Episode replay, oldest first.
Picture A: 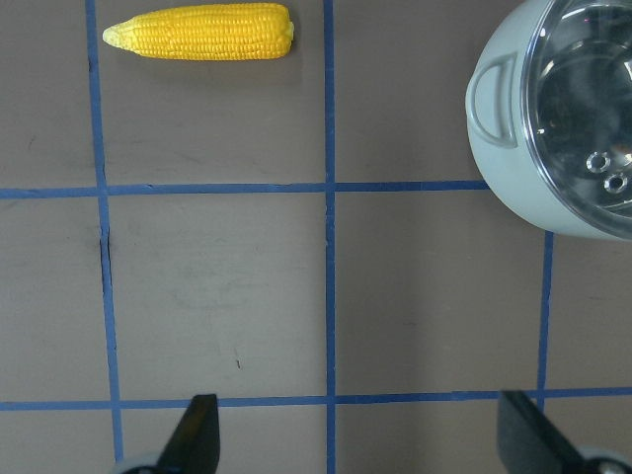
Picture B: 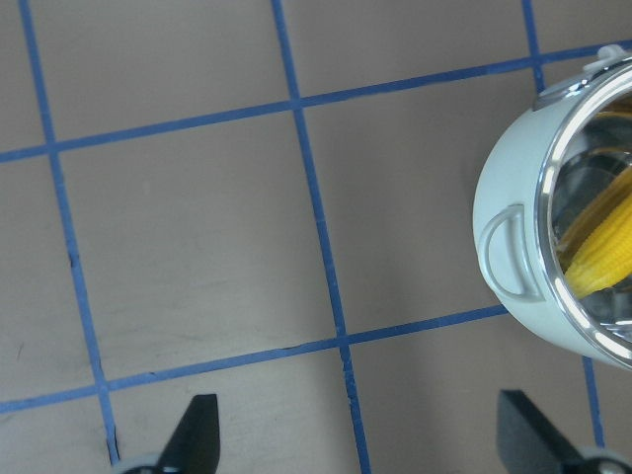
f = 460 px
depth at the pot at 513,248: 34.3 cm
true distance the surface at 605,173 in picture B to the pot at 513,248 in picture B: 15.7 cm
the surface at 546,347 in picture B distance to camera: 45.7 cm
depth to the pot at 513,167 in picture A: 38.6 cm
